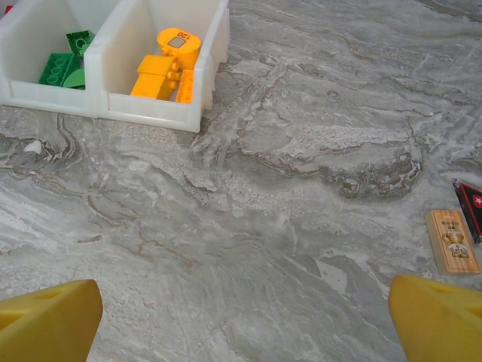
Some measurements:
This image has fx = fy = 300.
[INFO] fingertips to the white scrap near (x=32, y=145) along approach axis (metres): 0.26
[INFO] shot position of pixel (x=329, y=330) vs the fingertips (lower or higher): lower
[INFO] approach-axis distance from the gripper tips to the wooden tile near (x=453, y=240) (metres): 0.15
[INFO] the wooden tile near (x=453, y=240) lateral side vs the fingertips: right
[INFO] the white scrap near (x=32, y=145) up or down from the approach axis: down
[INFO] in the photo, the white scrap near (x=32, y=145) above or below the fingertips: above
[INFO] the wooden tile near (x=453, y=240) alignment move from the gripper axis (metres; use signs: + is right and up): [0.20, -0.10]
